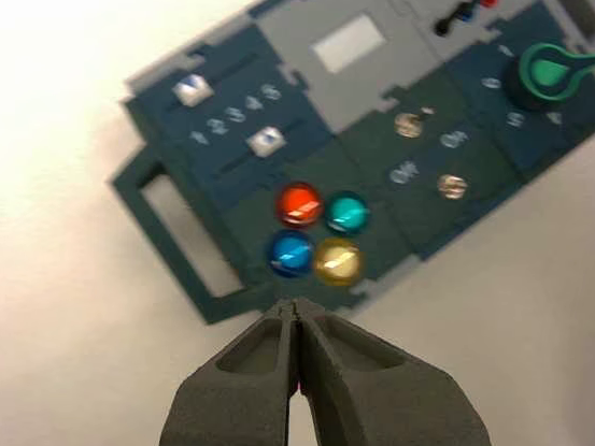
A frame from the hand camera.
The range from the camera to the spot at (101, 351) is 35.7 centimetres.
The depth at the spot at (235, 249) is 30.8 centimetres.
Between the spot at (239, 195) and the spot at (580, 358), the lens is nearest to the spot at (239, 195).
The spot at (65, 70) sits 37.3 centimetres from the camera.
From the spot at (580, 358) to the spot at (68, 101) it is 49.5 centimetres.
